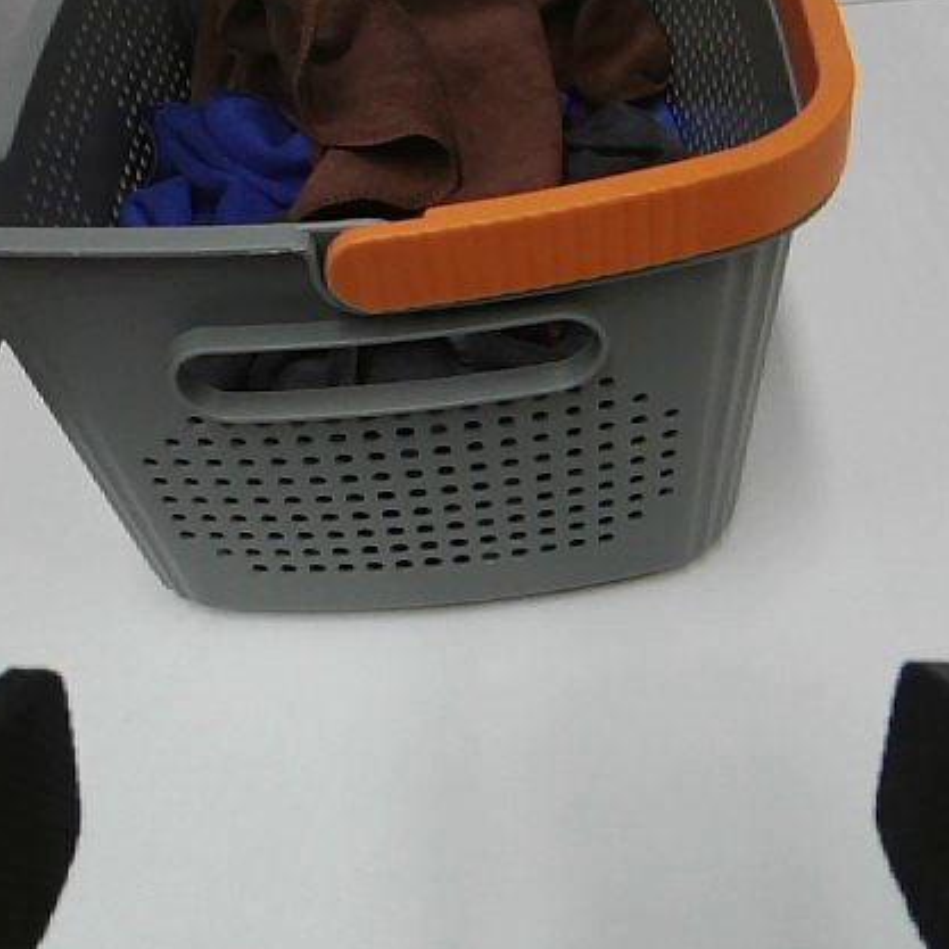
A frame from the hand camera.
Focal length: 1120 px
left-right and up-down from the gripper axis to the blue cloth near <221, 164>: left: 10 cm; up: 2 cm
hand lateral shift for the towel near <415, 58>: left: 2 cm
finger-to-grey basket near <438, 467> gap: 23 cm
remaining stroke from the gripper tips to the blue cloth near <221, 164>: 39 cm
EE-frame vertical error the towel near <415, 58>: up: 6 cm
